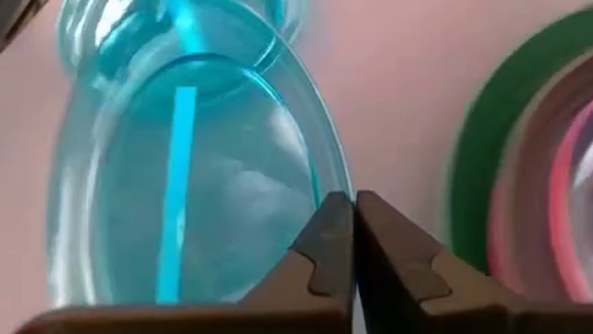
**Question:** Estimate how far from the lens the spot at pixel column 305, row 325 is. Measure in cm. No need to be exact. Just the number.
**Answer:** 4

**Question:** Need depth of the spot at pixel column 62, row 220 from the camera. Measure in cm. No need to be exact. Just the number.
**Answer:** 24

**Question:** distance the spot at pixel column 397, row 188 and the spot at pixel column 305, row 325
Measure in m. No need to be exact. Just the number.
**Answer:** 0.20

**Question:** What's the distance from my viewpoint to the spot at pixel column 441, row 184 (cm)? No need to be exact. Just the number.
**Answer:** 23

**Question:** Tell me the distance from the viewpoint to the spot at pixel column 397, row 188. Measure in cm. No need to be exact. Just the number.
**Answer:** 23

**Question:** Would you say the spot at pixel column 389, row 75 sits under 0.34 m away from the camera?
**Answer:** yes

